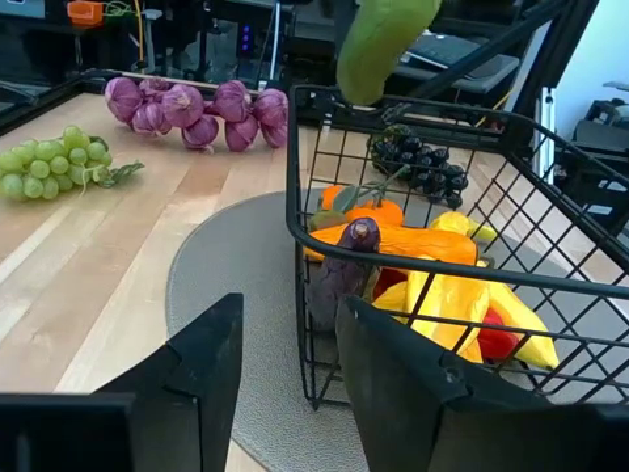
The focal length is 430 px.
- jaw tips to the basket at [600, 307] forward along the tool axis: 22.0 centimetres.
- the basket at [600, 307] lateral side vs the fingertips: Right.
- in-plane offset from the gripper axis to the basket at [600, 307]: Right: 28.3 centimetres and down: 12.0 centimetres.
